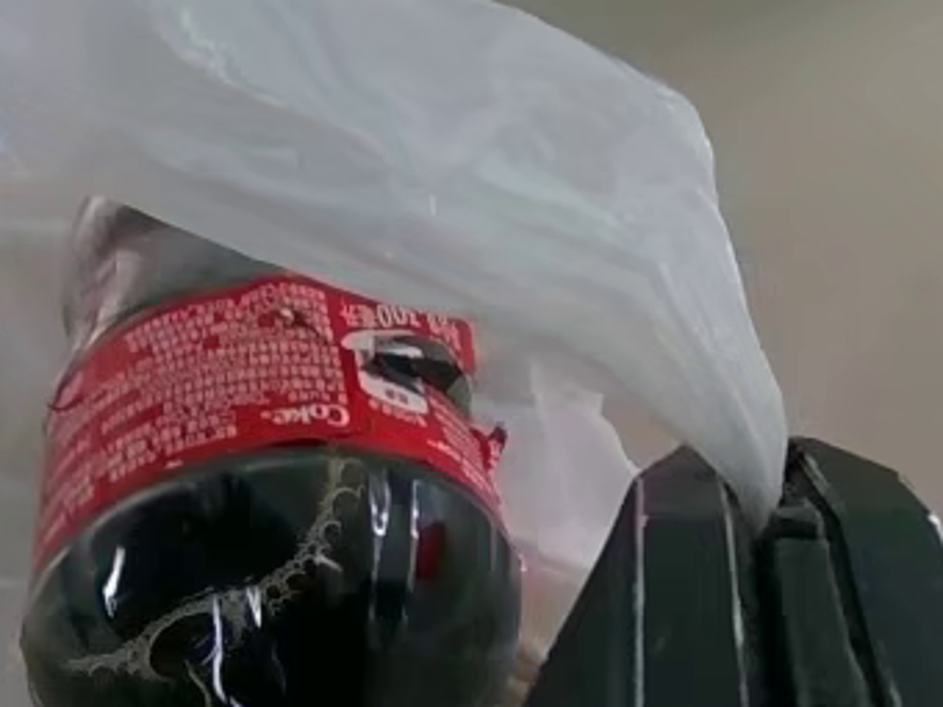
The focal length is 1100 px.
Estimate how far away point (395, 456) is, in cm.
11.6
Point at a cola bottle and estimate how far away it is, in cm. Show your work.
Position in the image: (264, 564)
Endpoints: (24, 625), (503, 684)
Size in the image = √((503 − 24)² + (684 − 625)²) = 483 px
Real size ≈ 5.4 cm
Depth = focal length × real size ÷ size in the image = 1100 × 5.4 ÷ 483 = 12.3 cm
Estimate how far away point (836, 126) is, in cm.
22.9
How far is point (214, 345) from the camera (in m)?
0.121
